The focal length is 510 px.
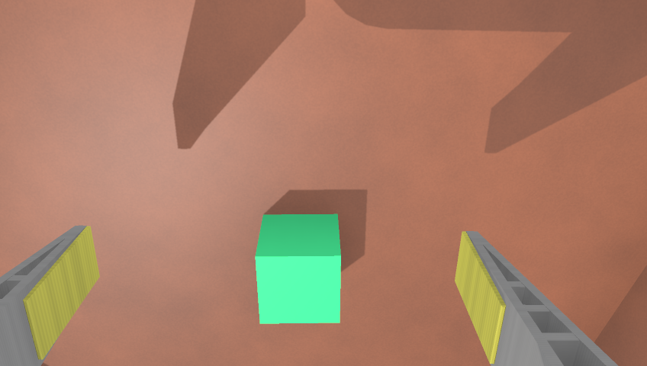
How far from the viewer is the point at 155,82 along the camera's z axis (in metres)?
0.176

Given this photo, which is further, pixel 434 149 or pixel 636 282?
pixel 636 282

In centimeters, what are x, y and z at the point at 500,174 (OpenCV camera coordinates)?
(6.7, -0.3, 19.3)

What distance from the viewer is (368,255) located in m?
0.207

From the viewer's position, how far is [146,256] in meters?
0.206

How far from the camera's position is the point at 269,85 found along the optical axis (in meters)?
0.176

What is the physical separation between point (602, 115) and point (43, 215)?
0.695 ft

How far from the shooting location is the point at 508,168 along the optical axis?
192 mm

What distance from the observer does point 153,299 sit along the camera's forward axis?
0.708 feet

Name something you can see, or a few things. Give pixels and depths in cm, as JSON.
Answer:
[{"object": "cube", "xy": [299, 269], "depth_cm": 17.5}, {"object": "bin", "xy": [326, 136], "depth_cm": 18.5}]

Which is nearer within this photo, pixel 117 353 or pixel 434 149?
pixel 434 149

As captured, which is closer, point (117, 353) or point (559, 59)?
point (559, 59)

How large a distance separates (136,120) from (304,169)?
0.205 ft

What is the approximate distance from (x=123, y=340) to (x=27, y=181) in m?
0.081

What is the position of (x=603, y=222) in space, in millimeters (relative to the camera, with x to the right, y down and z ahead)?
(111, 16, 202)

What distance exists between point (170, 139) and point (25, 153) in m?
0.054

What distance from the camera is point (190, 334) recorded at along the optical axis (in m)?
0.224

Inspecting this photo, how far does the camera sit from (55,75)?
0.571 ft
